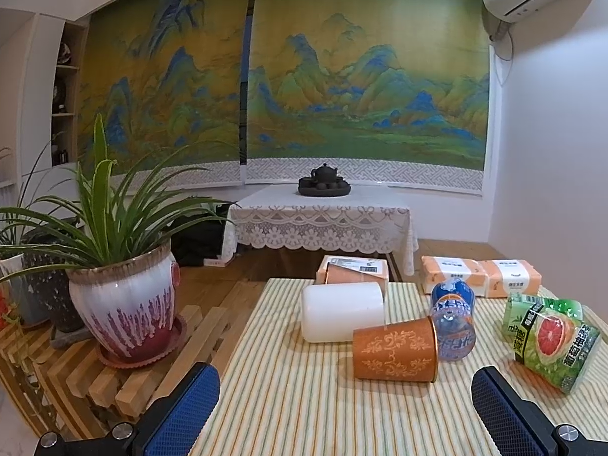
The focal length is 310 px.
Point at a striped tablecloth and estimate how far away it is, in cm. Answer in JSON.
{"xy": [345, 434], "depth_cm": 25.8}
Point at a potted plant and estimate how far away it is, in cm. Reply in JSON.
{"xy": [125, 314], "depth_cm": 28.6}
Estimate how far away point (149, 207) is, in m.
0.332
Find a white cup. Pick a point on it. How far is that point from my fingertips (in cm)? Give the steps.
Where the fingertips would meet: at (346, 353), depth ≈ 13.1 cm
White cup: at (342, 311), depth ≈ 35.5 cm
Ahead = object depth - fingertip depth = 35.5 - 13.1 = 22.4 cm
Right of the fingertips ≈ -0.4 cm
Down from the fingertips ≈ 1.0 cm
Straight-line distance = sqrt(ahead^2 + right^2 + down^2) = sqrt(22.4^2 + (-0.4)^2 + 1.0^2) = 22.4 cm
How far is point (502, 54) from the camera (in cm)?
136.2
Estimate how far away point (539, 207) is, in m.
1.319
